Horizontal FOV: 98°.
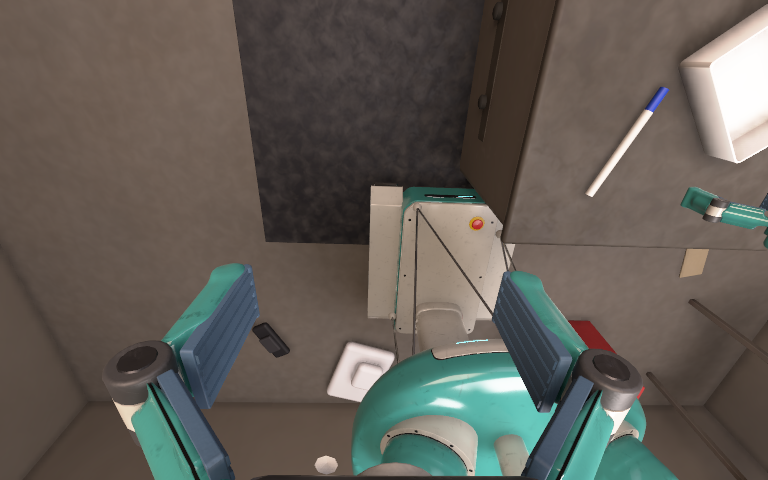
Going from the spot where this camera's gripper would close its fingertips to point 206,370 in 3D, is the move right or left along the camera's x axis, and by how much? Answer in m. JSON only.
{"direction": "left", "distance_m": 0.048}

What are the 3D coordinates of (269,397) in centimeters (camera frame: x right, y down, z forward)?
(-58.7, 80.8, 171.3)

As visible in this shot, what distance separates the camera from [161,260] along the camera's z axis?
1.319 metres

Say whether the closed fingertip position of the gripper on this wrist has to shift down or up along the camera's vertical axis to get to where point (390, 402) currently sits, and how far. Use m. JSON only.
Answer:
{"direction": "down", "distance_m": 0.243}

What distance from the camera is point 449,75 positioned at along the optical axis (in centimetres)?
103.1

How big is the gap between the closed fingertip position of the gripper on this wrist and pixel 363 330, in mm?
1438

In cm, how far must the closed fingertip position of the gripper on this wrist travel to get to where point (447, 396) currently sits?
45.8

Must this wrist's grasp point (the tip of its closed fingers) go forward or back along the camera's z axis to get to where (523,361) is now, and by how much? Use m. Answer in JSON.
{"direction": "back", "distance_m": 0.022}

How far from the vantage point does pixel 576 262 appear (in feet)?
4.496

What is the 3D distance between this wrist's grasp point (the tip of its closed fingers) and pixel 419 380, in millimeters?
450

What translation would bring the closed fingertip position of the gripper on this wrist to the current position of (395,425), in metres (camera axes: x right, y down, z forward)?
(0.021, 0.279, 0.405)

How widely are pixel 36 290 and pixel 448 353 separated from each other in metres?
1.739

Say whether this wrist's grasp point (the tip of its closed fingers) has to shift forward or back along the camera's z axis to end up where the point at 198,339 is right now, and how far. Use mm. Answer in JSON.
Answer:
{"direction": "back", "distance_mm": 43}

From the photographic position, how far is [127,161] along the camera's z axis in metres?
1.134

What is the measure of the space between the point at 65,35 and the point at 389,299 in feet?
4.169

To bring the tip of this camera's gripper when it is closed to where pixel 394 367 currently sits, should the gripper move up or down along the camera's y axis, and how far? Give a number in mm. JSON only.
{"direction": "down", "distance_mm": 204}

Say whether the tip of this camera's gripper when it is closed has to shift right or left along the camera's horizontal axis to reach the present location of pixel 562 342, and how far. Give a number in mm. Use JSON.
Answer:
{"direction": "right", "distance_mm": 55}

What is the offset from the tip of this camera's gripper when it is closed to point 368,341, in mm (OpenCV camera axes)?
(-70, 450, 1413)

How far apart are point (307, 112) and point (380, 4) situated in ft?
1.216

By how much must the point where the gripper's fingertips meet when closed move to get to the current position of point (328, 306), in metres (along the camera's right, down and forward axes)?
(-0.238, 0.267, 1.311)
